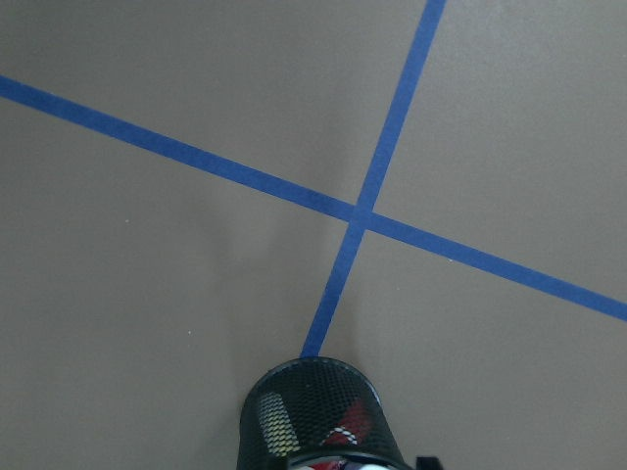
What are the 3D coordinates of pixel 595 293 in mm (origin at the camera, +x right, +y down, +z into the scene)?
(166, 35, 266)

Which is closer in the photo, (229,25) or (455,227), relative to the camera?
(229,25)

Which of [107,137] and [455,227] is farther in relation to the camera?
[455,227]

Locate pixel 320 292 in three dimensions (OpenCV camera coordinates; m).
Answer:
(0.004, 0.033, 0.253)

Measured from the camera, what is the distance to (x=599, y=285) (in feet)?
0.874

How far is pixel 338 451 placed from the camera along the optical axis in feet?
0.575

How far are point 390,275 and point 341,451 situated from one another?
10.6 cm

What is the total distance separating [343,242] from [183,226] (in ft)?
0.285

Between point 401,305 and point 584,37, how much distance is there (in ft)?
0.589

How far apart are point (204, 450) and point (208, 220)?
13.2 centimetres

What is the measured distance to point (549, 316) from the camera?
26.6 cm

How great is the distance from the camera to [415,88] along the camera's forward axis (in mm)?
244

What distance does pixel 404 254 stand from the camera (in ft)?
0.834

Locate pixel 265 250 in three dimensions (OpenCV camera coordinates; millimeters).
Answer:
(-27, 9, 247)

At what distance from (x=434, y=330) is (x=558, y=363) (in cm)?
8.1

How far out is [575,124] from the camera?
0.254m

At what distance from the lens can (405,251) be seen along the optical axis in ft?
0.834

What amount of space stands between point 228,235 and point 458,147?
135 mm

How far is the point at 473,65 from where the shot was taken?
245 millimetres

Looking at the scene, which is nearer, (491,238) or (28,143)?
(28,143)

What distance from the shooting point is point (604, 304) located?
0.268m
